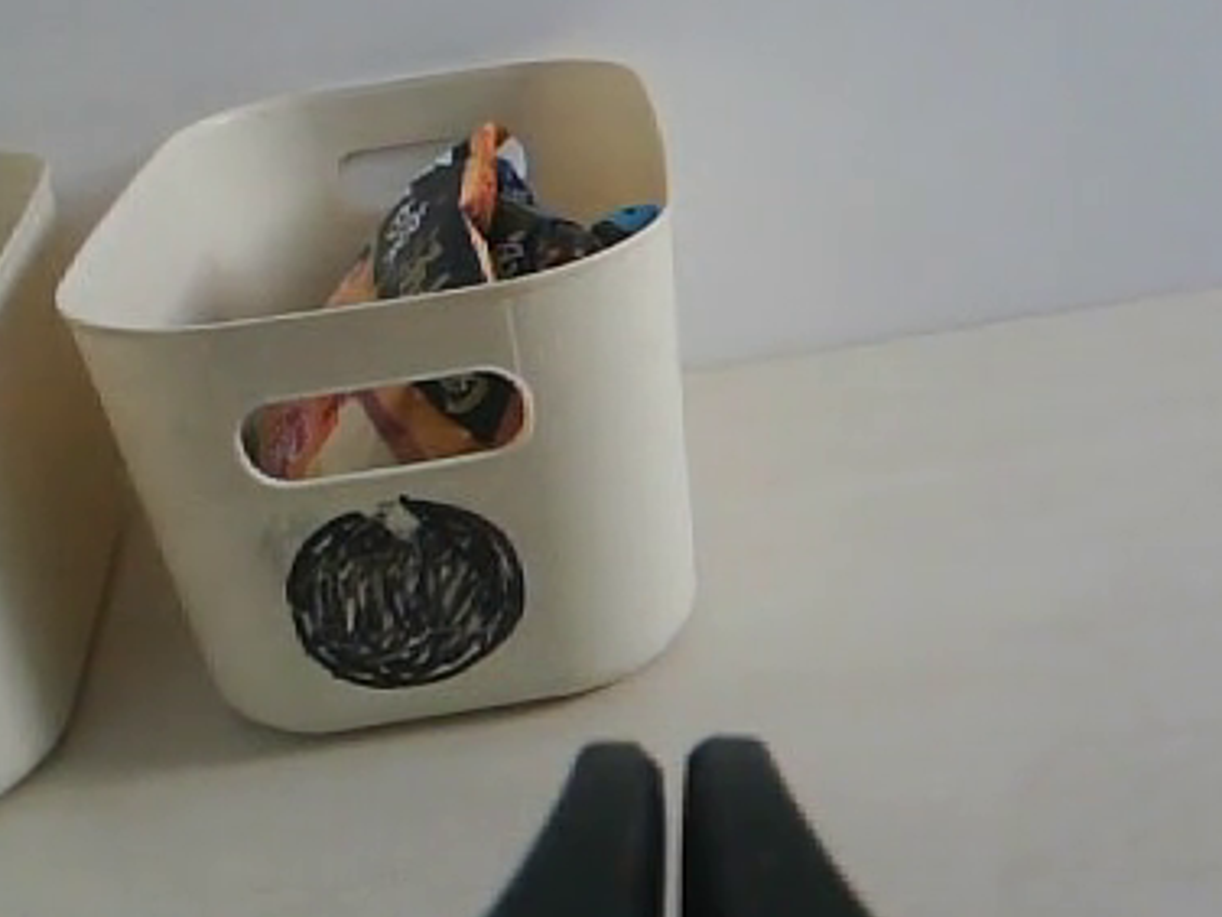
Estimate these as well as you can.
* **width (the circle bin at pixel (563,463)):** 159 mm
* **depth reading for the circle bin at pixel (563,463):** 447 mm
